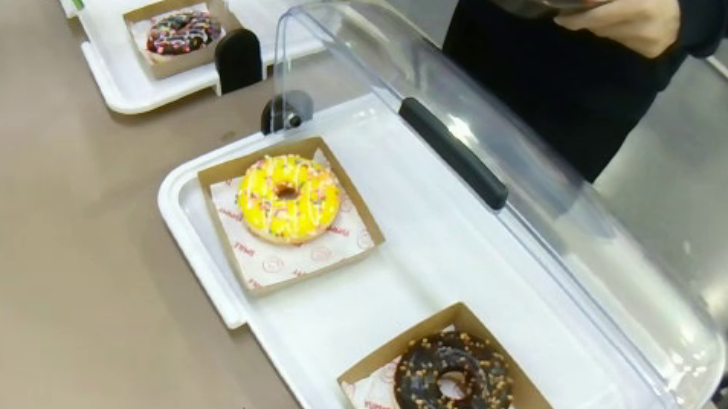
- If the chocolate donut at x=460, y=356 tows the yellow donut at x=287, y=193 behind it, which way is the pair heading in the image, right or left?
= right
- To find the chocolate donut at x=460, y=356 in the image after spotting the yellow donut at x=287, y=193, should I look right or left?
= right
